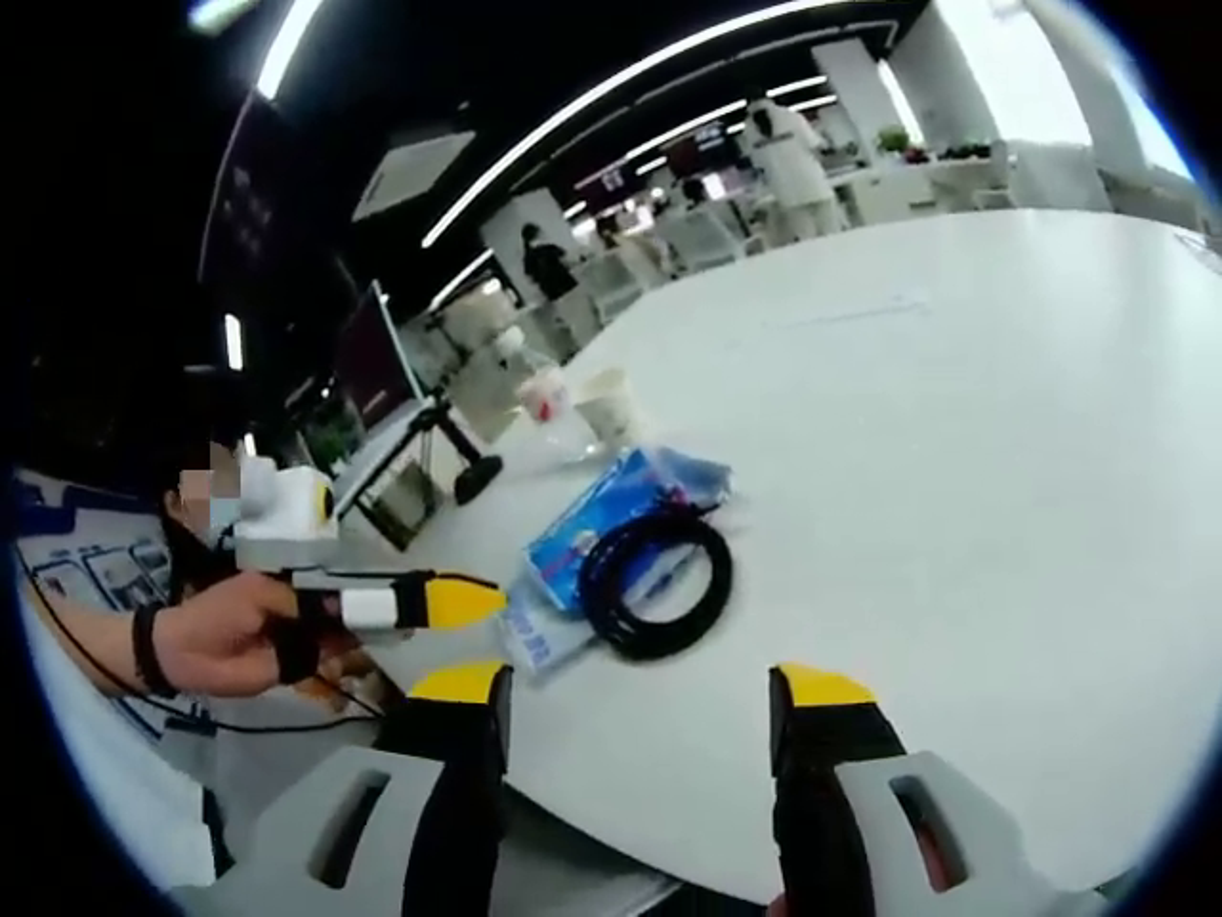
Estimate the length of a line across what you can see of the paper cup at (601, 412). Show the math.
Physical span ≈ 5.0 cm
Edge pixels: (585, 418), (633, 403)
Span in the image = √((633 − 585)² + (418 − 403)²) = 50 px
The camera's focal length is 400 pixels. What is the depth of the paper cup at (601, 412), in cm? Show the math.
Depth = focal length × physical span ÷ span in the image = 400 × 5.0 ÷ 50 = 40.0 cm
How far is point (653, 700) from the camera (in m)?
0.21
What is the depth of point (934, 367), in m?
0.29
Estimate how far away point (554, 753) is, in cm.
20.5
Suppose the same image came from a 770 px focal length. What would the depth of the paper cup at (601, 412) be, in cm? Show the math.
Depth = focal length × physical span ÷ span in the image = 770 × 5.0 ÷ 50 = 77.0 cm
